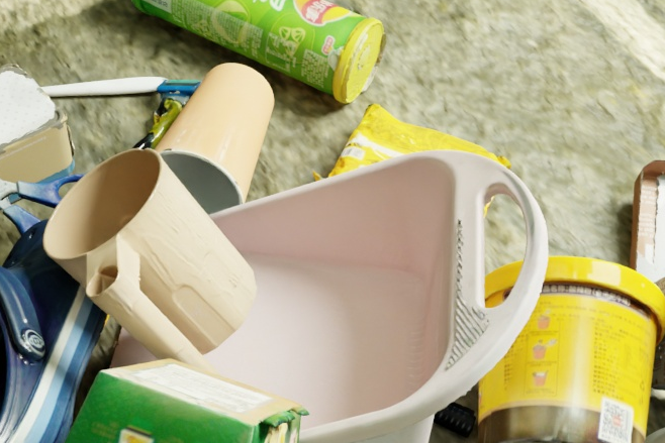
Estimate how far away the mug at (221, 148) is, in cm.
69.6
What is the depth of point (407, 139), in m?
0.679
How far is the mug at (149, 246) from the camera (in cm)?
53.4
